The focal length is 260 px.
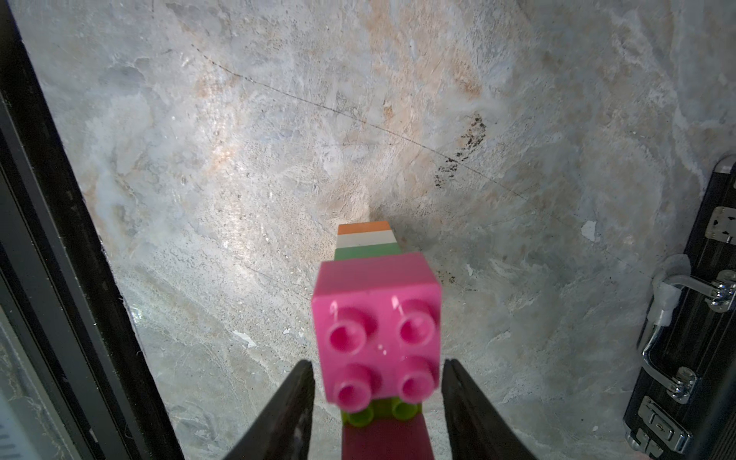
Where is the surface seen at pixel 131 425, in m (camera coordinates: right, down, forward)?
(-0.225, 0.171, 0.238)

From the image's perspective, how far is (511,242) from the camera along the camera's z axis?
0.227 meters

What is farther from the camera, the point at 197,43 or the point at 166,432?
the point at 166,432

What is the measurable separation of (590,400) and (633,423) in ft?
0.163

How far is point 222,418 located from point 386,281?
28.0 cm

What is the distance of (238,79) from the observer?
171 millimetres

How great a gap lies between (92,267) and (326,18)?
24.3 centimetres

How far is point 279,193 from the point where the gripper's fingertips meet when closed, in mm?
143

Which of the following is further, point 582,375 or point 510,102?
point 582,375

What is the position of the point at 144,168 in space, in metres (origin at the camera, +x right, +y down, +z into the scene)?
(-0.161, -0.038, 0.181)

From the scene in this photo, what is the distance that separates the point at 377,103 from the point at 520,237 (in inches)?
6.30

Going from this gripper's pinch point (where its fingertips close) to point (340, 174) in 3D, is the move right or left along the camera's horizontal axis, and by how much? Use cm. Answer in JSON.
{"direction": "left", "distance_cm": 2.6}

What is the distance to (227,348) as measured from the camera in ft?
0.747

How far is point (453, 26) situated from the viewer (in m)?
0.175

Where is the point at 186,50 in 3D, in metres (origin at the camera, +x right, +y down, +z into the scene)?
(-0.120, -0.104, 0.164)

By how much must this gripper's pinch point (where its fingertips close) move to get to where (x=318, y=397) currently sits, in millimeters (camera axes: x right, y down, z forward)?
(-55, 105, 157)

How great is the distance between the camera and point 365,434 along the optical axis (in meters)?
0.090

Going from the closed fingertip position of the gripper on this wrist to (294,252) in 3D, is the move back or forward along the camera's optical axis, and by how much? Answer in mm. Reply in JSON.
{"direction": "forward", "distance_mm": 114}

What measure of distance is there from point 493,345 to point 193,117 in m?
0.311

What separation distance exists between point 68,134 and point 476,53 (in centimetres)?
28.0

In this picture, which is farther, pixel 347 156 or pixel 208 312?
pixel 208 312

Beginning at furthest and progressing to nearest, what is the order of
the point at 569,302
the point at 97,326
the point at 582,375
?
the point at 582,375
the point at 569,302
the point at 97,326

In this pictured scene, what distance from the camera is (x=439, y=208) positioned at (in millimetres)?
211

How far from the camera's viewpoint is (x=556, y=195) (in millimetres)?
218

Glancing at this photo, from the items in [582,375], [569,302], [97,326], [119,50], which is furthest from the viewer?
[582,375]

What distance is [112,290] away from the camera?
0.676 ft

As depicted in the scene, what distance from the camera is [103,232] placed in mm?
191
